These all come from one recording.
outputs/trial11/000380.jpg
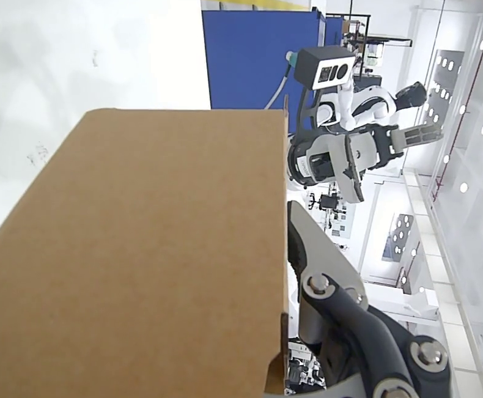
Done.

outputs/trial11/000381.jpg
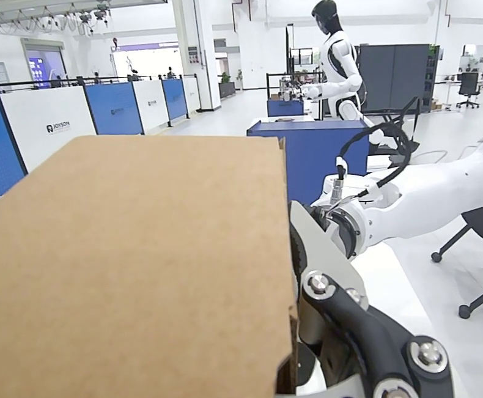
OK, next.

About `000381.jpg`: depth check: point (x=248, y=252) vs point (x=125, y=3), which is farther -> Probably point (x=125, y=3).
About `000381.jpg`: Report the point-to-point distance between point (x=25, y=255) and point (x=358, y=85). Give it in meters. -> It comes to 2.333 m.
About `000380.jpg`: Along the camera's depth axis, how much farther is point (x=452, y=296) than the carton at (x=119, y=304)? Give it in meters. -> Point (x=452, y=296) is 5.373 m farther back.
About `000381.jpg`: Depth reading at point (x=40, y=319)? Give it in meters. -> 0.067 m, roughly.
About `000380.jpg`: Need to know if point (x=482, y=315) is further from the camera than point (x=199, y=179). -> Yes.
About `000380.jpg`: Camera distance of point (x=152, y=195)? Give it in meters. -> Somewhere near 0.086 m.
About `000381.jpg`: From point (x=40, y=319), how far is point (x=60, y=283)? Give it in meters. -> approx 0.009 m
